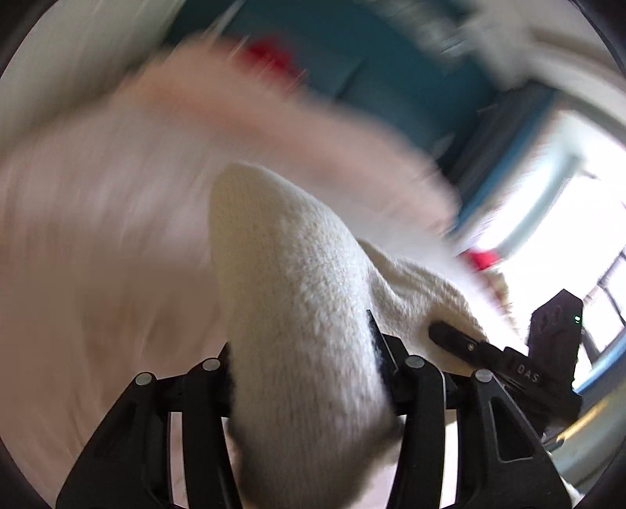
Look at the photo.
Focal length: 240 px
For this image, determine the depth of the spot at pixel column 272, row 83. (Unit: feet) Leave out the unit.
2.6

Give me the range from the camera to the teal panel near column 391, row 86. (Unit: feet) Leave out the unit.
4.5

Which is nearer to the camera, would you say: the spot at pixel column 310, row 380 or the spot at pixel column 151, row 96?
spot at pixel column 310, row 380

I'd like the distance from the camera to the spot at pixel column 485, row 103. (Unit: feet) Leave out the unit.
5.1

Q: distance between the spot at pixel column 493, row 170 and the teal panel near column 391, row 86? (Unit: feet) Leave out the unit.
3.6

